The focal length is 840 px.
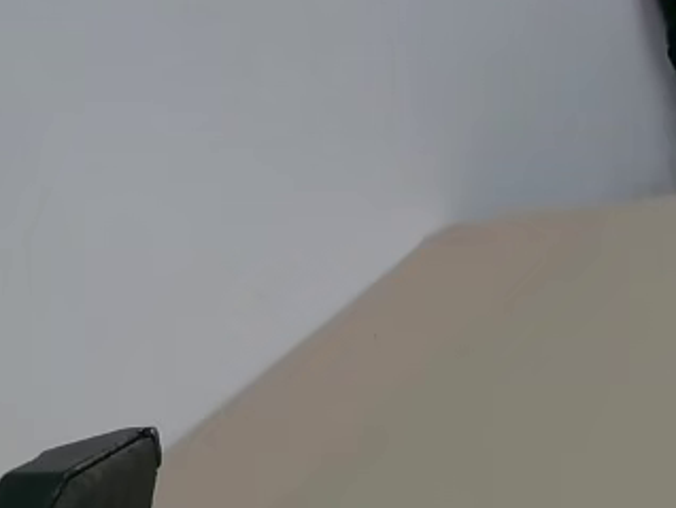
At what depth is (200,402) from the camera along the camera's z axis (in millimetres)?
755

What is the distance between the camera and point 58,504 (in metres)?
0.07

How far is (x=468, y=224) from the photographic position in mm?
930

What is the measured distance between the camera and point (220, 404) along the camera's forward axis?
2.433 ft

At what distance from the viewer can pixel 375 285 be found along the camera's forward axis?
866mm

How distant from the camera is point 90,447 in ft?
0.30

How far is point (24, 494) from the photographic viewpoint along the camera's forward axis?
0.244 ft

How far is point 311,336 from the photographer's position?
2.656 ft

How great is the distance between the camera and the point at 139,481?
9.8cm
